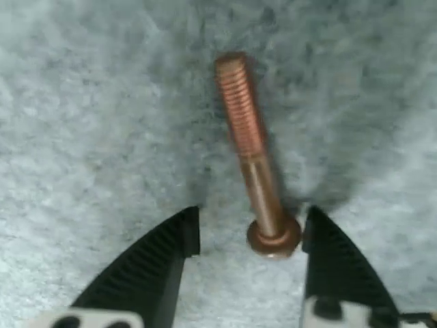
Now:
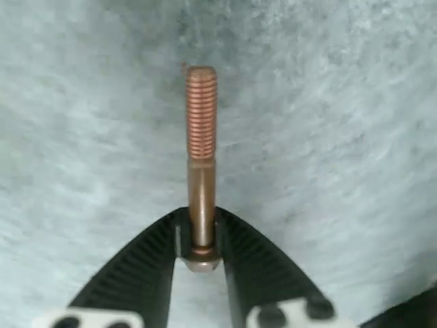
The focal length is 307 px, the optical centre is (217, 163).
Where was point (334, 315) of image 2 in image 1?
on the gripper
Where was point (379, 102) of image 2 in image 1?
[395, 166]
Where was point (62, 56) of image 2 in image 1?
out of view
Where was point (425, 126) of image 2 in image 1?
[432, 215]
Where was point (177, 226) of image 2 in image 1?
on the gripper
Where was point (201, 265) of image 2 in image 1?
moved
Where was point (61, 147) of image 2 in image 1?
out of view
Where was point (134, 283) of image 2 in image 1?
on the gripper
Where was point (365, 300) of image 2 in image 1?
out of view
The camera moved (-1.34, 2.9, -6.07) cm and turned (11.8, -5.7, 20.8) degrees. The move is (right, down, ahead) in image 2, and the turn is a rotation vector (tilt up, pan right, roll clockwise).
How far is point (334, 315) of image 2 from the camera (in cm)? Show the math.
Match in image 1: it moves with the camera, so can't triangulate
Depth ≈ 7.4 cm
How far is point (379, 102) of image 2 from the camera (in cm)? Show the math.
Match in image 1: (395, 166)
Lens distortion: small
With the camera's turn undone = (395, 166) rotated by (-11.8, 5.7, -20.8) degrees = (438, 157)
Shift in x = 438 - 379 = 59 px
Pixels from centre = 438 - 217 = 221 px
Depth = (focal length · move right - pixels from centre · move ahead) / shift = (307 · (-1.34) - 221 · (-6.07)) / 59 = (-411.38 - (-1341.47)) / 59 = 930.09 / 59 = 15.8 cm
